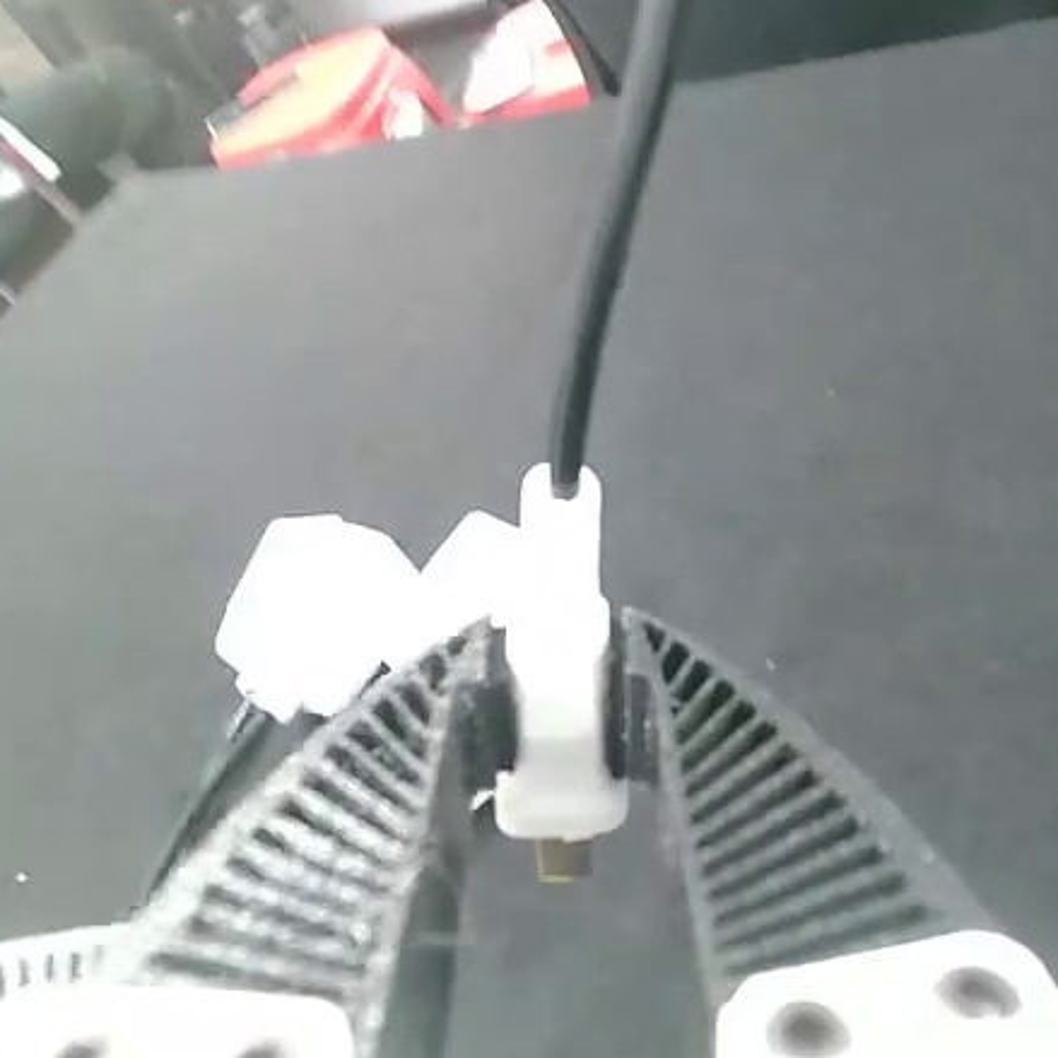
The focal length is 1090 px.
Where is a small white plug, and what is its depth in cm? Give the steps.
Position in the image: (562, 796)
Endpoints: (561, 500), (561, 839)
Size in pixels = 839 - 500 = 339 px
Actual size: about 3.9 cm
Depth = focal length * actual size / size in pixels = 1090 * 3.9 / 339 = 12.5 cm
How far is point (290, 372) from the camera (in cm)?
46.8
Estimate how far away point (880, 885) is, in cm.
8.9
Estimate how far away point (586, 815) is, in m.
0.126
